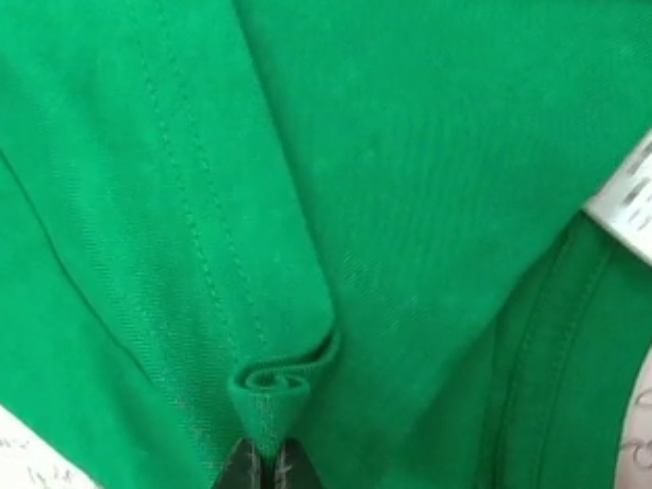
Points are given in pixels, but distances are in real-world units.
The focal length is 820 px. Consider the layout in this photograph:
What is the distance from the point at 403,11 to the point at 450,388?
0.083 metres

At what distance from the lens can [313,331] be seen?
186 millimetres

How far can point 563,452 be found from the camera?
184mm

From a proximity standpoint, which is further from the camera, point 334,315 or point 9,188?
point 9,188

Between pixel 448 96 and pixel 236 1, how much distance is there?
5.4 centimetres

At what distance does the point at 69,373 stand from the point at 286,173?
9.2 cm

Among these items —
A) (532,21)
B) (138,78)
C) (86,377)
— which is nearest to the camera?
(532,21)

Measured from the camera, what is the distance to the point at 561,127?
0.175 metres

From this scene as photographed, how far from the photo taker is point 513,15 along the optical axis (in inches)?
6.97

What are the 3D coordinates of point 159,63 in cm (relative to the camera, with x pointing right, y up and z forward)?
(-3.9, 4.2, 19.6)

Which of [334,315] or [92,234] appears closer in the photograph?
[334,315]

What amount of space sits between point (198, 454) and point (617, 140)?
0.125 m

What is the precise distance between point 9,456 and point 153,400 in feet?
0.204

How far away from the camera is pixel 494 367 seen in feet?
0.613

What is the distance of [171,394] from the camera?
200 mm

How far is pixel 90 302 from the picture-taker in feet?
0.738

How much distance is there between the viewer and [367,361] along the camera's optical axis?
0.185 m

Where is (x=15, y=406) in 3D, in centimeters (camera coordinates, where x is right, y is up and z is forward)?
(-9.4, -4.9, 23.8)

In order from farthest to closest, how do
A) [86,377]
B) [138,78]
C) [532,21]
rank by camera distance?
[86,377]
[138,78]
[532,21]

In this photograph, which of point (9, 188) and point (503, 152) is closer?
point (503, 152)

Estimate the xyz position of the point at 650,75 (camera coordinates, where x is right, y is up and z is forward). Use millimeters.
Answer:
(64, 33, 172)

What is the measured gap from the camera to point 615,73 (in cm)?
17.3

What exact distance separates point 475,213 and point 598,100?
0.033 meters
